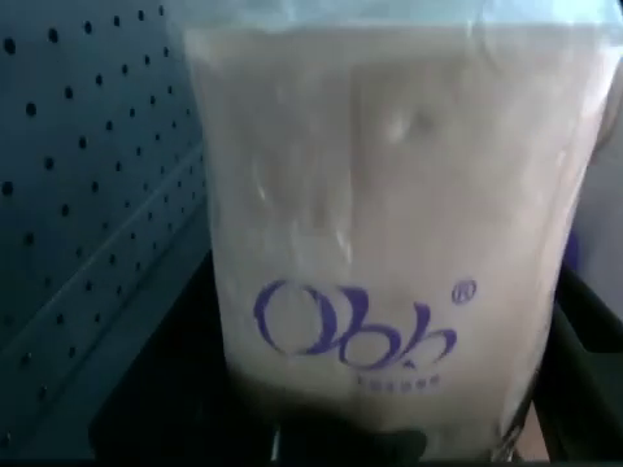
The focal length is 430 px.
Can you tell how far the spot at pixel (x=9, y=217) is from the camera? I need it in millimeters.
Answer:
210 mm
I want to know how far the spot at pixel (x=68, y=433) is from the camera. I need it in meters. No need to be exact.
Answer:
0.22 m
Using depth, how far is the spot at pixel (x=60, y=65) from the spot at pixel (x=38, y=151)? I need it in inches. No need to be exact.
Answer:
2 in
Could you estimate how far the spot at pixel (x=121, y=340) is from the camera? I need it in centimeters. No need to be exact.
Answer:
27 cm
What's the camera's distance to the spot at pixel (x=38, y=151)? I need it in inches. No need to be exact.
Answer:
9 in
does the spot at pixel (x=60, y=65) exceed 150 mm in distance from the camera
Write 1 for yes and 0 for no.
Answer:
1
